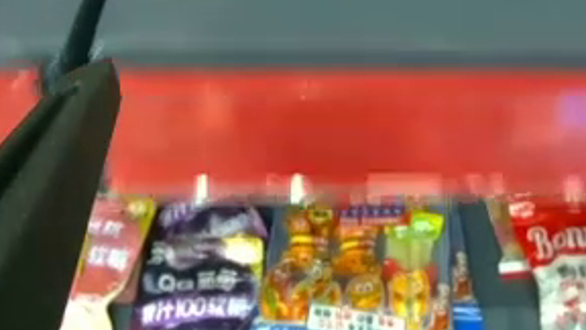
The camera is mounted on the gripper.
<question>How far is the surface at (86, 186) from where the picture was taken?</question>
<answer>It's 11 centimetres away.</answer>
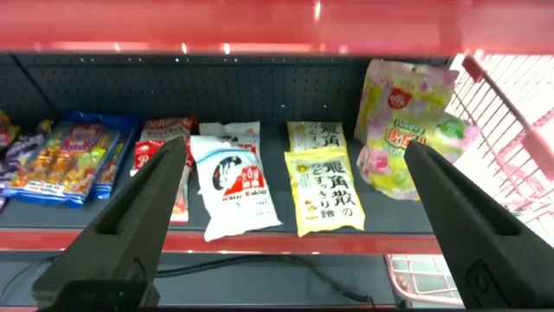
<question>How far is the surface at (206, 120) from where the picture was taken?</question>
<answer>It's 65 centimetres away.</answer>
